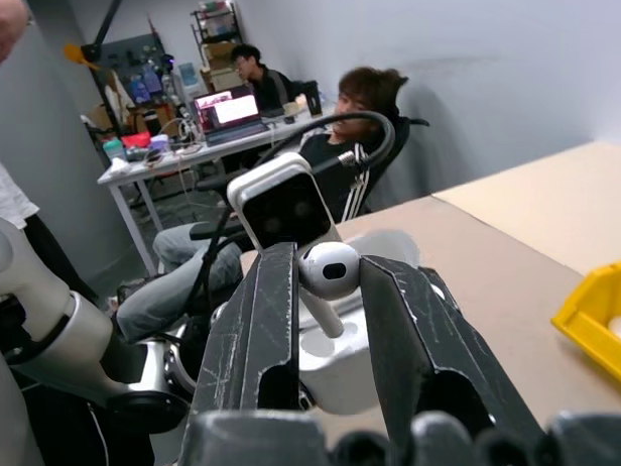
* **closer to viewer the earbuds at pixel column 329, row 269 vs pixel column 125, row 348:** The earbuds at pixel column 329, row 269.
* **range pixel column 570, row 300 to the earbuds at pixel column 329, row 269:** 14 inches.
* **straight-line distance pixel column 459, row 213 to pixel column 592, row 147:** 14 inches.
